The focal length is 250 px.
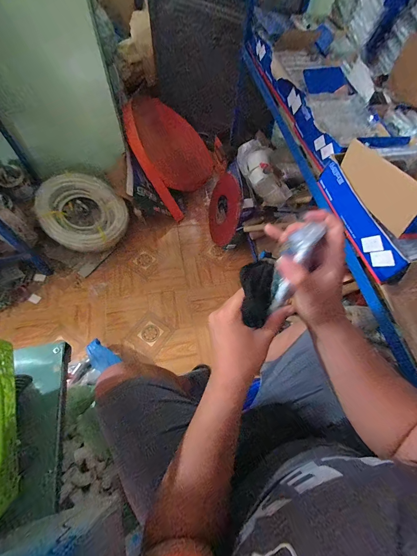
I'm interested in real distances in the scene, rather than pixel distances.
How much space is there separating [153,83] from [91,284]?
1.357 m

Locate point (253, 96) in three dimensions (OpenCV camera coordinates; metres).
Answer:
(0.204, -0.830, 1.158)

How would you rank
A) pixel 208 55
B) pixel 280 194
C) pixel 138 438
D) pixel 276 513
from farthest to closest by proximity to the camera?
pixel 208 55 > pixel 280 194 > pixel 138 438 > pixel 276 513

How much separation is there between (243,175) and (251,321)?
1007 mm

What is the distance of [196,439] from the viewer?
12.89 inches

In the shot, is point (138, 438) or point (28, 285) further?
point (28, 285)

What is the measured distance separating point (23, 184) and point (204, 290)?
1.015m

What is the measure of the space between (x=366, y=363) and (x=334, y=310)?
93 millimetres

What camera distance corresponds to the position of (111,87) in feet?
3.600

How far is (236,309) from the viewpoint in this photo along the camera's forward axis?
0.315m

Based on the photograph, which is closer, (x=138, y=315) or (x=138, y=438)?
(x=138, y=438)

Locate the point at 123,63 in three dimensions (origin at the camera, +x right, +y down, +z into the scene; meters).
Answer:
(-0.497, -1.249, 1.480)

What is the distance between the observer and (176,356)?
1104 millimetres

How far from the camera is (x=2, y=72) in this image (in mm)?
925

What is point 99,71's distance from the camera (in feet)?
3.311

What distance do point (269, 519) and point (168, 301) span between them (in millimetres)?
1051

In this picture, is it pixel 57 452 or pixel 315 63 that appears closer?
pixel 57 452

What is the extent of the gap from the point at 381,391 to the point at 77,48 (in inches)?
53.75

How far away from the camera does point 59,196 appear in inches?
50.12

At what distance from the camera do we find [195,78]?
1.518 metres

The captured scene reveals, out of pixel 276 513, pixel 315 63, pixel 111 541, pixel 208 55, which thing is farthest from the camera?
pixel 208 55

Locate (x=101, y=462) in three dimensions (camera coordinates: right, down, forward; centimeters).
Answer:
(-25.3, 43.5, 59.8)

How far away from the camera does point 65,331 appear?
1.153m
